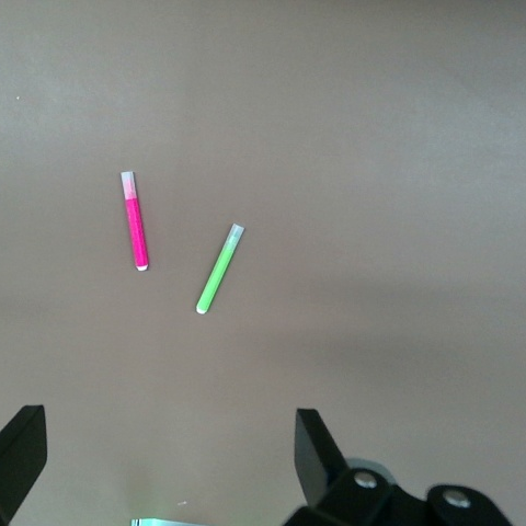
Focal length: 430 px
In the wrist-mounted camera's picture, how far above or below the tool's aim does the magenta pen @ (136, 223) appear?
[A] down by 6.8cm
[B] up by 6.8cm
B
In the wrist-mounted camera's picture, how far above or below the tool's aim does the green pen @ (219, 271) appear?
up by 0.3cm
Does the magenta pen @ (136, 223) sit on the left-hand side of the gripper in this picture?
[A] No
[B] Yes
B
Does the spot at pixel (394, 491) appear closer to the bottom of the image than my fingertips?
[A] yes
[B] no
A
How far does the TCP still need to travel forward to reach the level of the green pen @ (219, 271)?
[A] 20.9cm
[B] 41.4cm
B
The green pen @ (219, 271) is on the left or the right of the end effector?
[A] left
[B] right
B
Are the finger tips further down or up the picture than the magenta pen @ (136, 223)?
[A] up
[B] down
B
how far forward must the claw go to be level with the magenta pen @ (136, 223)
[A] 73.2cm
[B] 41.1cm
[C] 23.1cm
B
